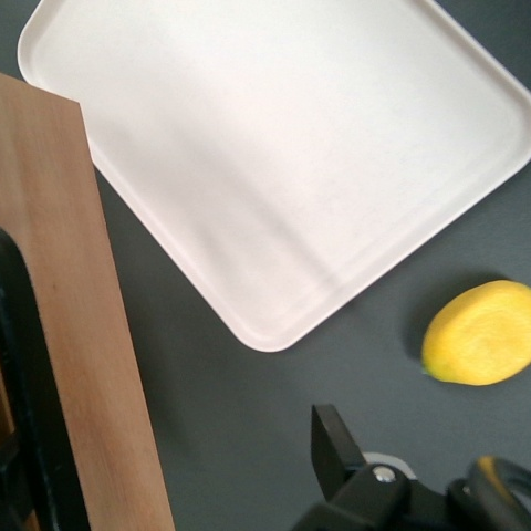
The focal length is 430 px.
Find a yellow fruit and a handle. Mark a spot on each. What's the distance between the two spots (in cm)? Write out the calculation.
Yellow fruit: at (487, 332), depth: about 28.3 cm
Handle: at (16, 320), depth: about 10.7 cm
Difference in the image plane: about 23.7 cm
Depth difference = 28.3 - 10.7 = 17.6 cm
Distance = sqrt(difference in the image plane^2 + depth difference^2) = sqrt(23.7^2 + 17.6^2) = 29.5 cm
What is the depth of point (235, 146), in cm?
35.3
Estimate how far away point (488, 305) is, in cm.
28.4
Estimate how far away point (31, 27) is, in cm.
39.9
